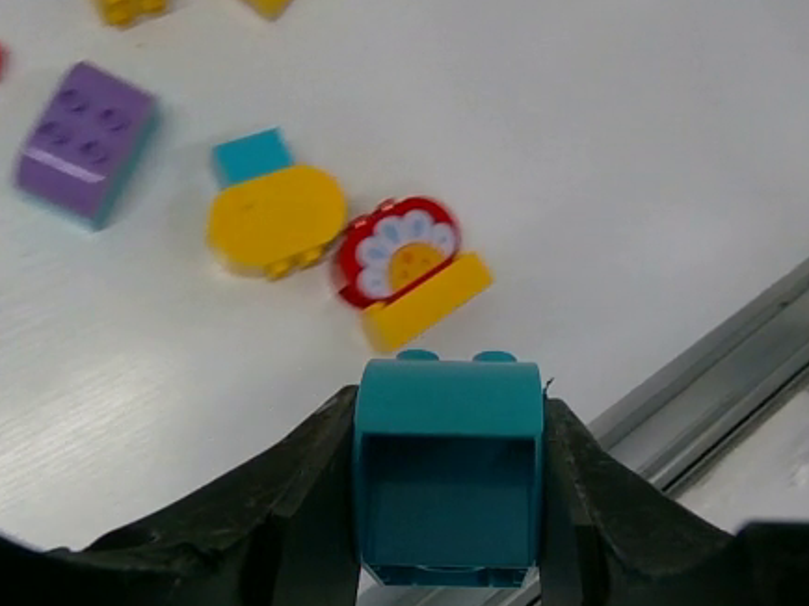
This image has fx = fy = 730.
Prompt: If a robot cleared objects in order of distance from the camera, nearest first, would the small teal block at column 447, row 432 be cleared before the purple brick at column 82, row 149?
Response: yes

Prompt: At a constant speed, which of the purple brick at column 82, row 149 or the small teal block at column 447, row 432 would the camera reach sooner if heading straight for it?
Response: the small teal block

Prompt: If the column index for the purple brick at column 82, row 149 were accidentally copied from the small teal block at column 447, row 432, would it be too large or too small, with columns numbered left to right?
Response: too large

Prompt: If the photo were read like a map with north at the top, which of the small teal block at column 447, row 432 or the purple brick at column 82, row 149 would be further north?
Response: the purple brick

